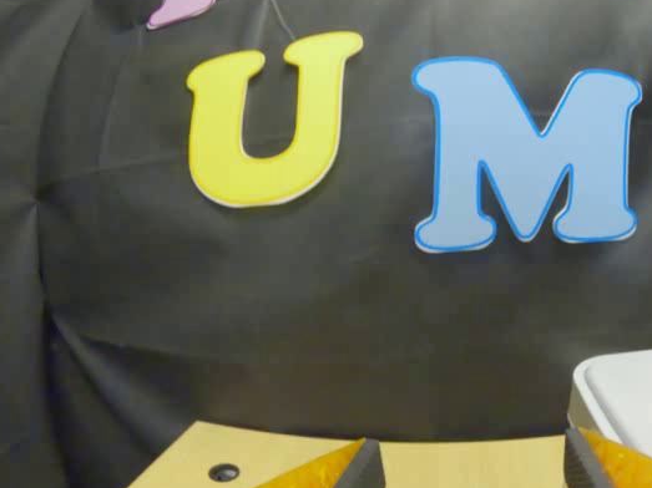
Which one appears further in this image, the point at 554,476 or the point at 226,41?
the point at 226,41

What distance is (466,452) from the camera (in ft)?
1.925

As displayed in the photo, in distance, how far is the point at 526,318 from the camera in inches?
22.22

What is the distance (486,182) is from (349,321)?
1.086 feet

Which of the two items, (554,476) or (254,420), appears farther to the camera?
(254,420)

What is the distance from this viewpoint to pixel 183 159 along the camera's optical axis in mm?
683

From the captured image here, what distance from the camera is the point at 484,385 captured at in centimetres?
59.3

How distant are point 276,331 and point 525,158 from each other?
51.5 centimetres

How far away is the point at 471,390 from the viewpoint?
1.966ft

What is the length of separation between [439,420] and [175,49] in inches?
36.82

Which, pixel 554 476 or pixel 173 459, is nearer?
pixel 554 476

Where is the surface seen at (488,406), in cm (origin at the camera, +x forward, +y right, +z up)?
(59.6, 26.3, -32.5)

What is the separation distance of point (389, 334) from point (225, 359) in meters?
0.315

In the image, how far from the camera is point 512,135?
529mm

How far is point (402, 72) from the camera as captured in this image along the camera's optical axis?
0.576m

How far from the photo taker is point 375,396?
0.646 meters

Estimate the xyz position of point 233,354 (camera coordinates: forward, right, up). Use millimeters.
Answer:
(697, -180, -219)

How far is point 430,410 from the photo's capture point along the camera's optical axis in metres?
0.628

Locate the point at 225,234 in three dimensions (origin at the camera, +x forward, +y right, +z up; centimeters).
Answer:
(67.3, -17.6, 1.9)

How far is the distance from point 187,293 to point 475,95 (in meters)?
0.613

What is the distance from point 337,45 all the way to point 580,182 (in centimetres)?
47.3
